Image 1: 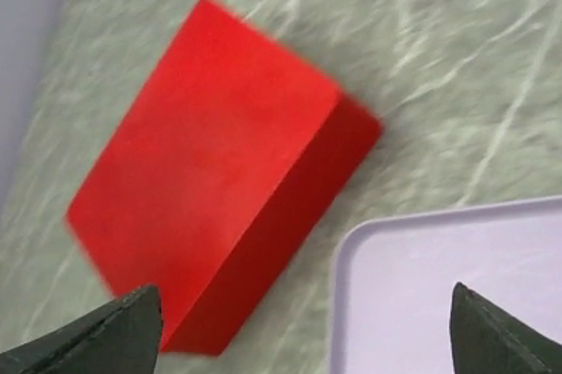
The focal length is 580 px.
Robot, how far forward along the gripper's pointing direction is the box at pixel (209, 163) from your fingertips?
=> About 24.7 cm, forward only.
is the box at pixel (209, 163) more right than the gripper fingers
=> no
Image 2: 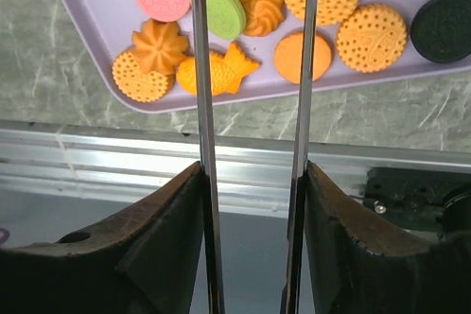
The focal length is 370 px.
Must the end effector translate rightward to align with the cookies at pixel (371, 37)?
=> yes
